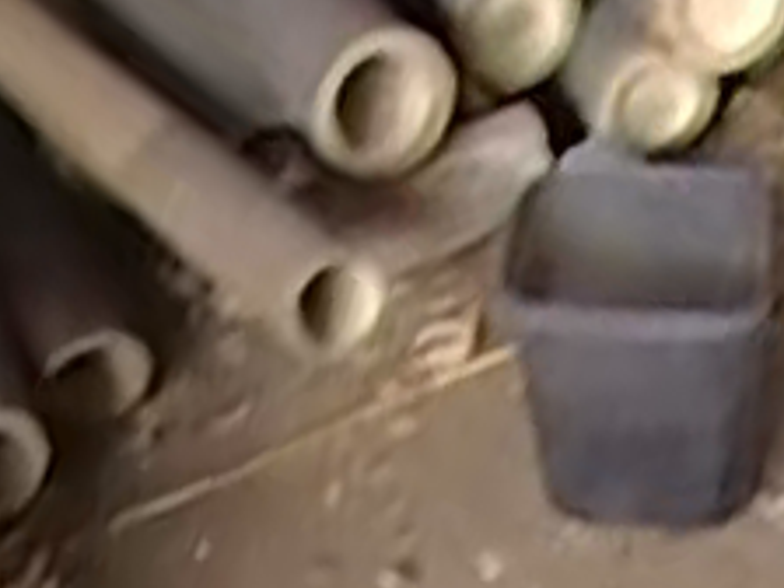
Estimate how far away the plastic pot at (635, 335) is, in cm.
91.5
